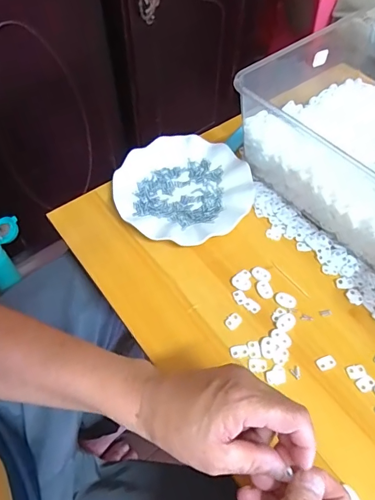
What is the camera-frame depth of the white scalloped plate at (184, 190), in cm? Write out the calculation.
Edge pixels: (112, 190), (255, 190)
Real size across the line of sight ≈ 19.6 cm
Apparent size = 255 - 112 = 143 px
Focal length ≈ 400 px
Depth = focal length * real size / apparent size = 400 * 19.6 / 143 = 54.8 cm
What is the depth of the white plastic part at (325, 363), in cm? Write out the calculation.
Edge pixels: (317, 366), (335, 360)
Real size across the line of sight ≈ 2.0 cm
Apparent size = sqrt((335 - 317)^2 + (366 - 360)^2) = 19 px
Depth = focal length * real size / apparent size = 400 * 2.0 / 19 = 42.1 cm
